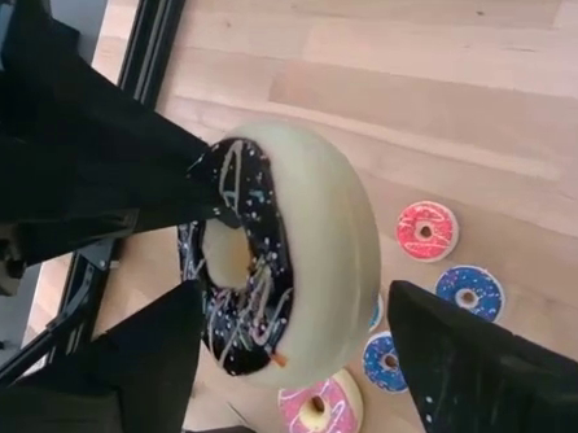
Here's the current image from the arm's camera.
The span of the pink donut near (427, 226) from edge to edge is 48 mm.
